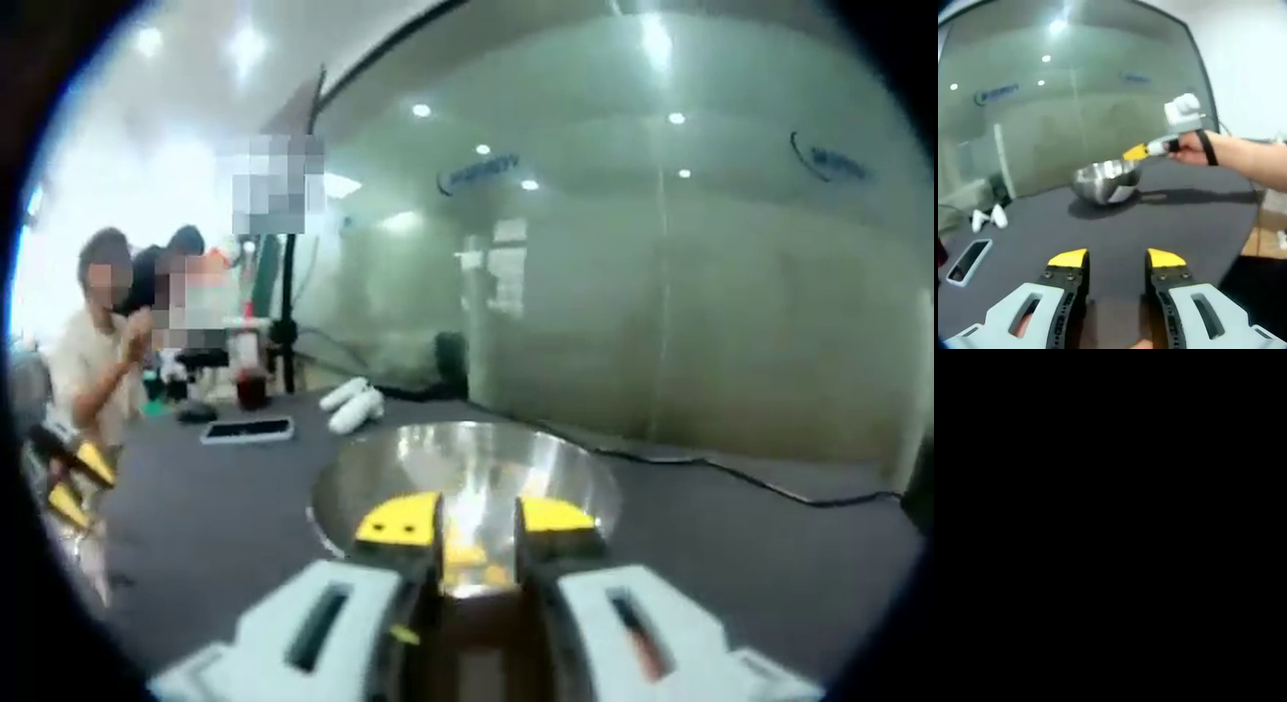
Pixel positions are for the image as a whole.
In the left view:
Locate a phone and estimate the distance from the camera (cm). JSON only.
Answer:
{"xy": [249, 430], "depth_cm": 38.8}

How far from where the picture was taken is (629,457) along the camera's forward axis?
1.282ft

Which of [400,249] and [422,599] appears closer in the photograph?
[422,599]

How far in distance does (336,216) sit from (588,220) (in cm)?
101.1

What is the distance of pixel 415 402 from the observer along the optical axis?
644mm

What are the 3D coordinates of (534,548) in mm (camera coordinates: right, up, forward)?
(15, -53, 70)

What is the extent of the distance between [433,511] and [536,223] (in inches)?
23.04

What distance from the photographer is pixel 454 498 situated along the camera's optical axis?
9.31 inches

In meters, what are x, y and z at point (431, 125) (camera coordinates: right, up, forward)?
(-0.143, 0.670, 0.713)

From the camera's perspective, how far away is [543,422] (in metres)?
0.578

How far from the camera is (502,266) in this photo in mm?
634

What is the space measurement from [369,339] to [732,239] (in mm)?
1002

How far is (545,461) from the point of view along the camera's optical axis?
243 mm

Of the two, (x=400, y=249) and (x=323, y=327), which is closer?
(x=400, y=249)

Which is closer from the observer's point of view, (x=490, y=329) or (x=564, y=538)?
(x=564, y=538)

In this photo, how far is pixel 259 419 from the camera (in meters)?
0.452

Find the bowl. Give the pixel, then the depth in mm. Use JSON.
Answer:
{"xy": [555, 475], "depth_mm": 229}

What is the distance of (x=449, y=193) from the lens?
0.700m

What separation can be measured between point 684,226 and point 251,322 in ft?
2.655
